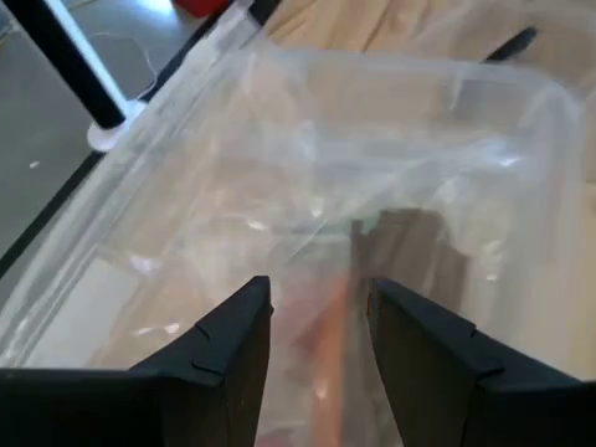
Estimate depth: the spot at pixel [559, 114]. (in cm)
36.6 cm.
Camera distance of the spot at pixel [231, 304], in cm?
8.5 cm.
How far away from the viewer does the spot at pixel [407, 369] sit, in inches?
3.2 in.
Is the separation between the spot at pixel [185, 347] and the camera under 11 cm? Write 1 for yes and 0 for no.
1
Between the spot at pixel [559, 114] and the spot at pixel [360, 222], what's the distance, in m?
0.208 m.
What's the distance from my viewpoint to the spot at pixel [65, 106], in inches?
79.2 in.
